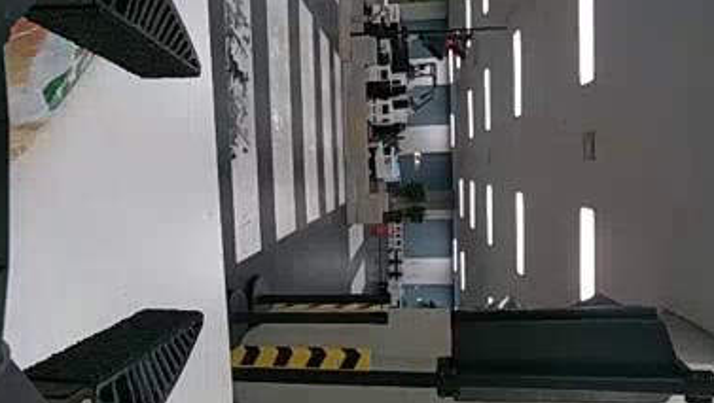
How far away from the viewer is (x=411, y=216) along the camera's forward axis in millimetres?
13183

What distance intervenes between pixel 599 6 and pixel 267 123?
3046mm

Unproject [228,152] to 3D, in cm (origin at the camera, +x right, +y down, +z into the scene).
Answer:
(-74.2, -28.4, 234.9)

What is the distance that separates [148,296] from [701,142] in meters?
2.970

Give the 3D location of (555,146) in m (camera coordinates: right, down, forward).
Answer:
(2.267, -0.629, 4.689)

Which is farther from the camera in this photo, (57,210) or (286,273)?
(286,273)

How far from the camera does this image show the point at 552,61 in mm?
4756

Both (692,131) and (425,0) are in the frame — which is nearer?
(692,131)

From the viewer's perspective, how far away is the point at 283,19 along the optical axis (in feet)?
11.300

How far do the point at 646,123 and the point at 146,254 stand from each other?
340.7 cm

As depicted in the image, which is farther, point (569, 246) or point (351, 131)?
point (351, 131)

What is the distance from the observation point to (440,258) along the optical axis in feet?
43.461

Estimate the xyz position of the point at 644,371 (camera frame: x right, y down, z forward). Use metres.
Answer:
(0.953, 0.566, 1.376)

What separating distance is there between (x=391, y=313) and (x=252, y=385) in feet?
3.387

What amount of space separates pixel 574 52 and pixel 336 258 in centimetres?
370.1

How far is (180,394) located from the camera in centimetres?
49.8

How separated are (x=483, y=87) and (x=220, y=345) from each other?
9.277 m

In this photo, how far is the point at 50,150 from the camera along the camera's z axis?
32.2 cm

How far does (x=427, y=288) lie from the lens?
1329.1cm

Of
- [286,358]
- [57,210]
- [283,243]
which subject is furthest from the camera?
[283,243]

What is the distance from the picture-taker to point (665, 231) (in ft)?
8.949

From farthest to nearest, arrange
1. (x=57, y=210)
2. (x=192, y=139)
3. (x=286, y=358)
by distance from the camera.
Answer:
(x=286, y=358), (x=192, y=139), (x=57, y=210)

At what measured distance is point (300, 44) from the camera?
3.942m
